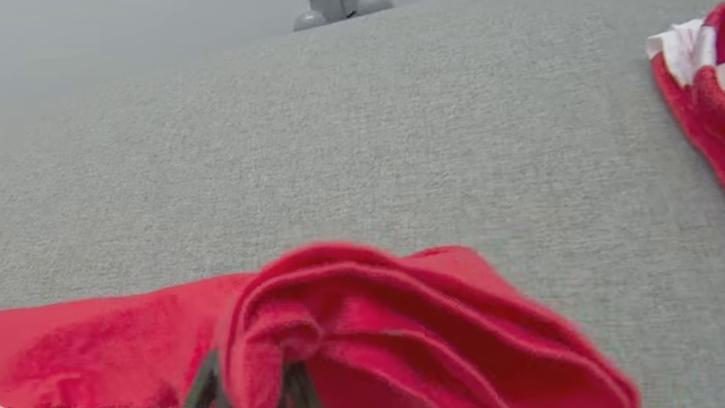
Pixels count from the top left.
* **further back: point <23, 213> or point <127, 312>:** Point <23, 213>.
* **direct distance point <245, 204>–point <39, 195>:** 15.5 cm.
* **point <148, 351> camera range:** 19.3 cm.
* **line length point <172, 185> to point <127, 312>:** 10.4 cm.
* **distance between point <23, 213> and point <586, 288>:** 30.3 cm.
* **point <245, 204> vs point <39, 195> closest:** Point <245, 204>.
